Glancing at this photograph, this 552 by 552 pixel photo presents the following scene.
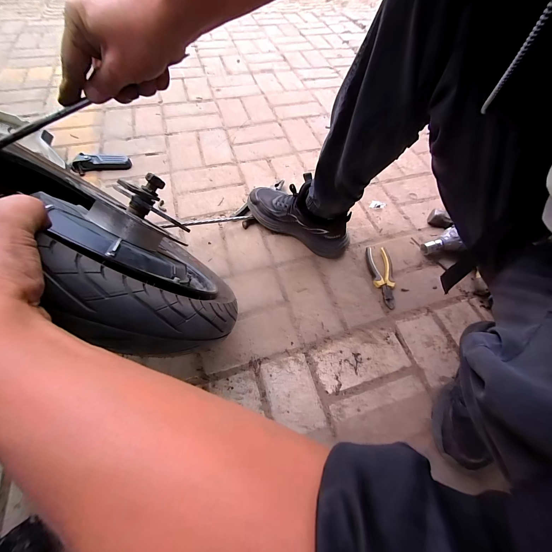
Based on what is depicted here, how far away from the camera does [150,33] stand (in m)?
0.218

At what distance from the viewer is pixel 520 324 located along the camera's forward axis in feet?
0.676

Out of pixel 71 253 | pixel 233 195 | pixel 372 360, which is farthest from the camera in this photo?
pixel 233 195

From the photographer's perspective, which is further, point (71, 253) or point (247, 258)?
point (247, 258)

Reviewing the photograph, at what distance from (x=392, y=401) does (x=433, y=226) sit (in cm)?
46.4

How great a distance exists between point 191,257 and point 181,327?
0.315 meters

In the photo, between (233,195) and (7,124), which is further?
(7,124)

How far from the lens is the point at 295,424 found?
1.331 ft

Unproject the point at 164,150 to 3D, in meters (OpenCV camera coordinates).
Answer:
(-0.350, -0.396, 0.774)

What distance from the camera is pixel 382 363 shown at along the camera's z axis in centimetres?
46.8

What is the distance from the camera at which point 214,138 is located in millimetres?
825

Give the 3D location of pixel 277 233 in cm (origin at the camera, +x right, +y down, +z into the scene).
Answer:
(0.3, -10.8, 62.3)

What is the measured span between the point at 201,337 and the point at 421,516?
0.226 m

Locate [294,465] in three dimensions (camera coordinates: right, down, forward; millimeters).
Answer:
(7, 73, 95)

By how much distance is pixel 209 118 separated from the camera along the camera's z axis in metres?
0.888

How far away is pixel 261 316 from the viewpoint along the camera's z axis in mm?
505

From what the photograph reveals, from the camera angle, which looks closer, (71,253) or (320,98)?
(71,253)

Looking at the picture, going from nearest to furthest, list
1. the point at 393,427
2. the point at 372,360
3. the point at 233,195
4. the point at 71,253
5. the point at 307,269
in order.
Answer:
the point at 71,253 < the point at 393,427 < the point at 372,360 < the point at 307,269 < the point at 233,195

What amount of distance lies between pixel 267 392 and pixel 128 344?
0.288 m

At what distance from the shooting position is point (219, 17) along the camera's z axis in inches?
9.17

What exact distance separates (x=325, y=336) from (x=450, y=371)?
0.237m

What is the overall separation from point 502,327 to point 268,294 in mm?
379

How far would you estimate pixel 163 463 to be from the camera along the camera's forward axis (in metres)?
0.086
